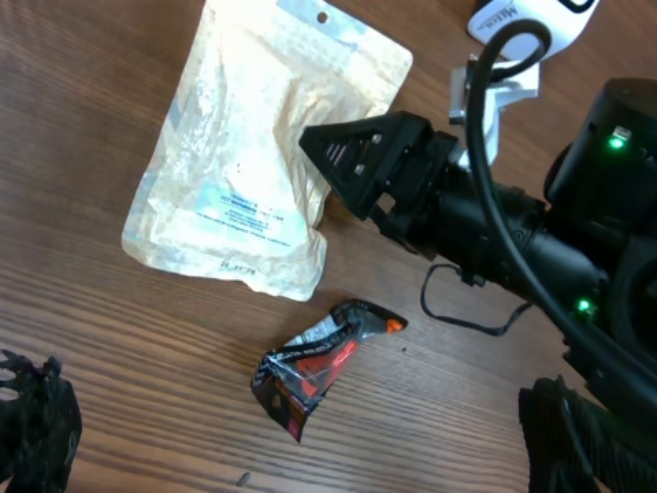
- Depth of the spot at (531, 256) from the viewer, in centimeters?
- 24.3 cm
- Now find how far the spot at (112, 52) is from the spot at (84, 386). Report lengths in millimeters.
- 231 mm
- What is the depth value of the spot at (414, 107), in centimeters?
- 40.2 cm
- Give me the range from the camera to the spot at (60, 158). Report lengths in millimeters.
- 285 mm
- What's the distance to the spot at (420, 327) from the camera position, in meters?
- 0.416 m
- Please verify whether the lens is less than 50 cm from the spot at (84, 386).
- yes
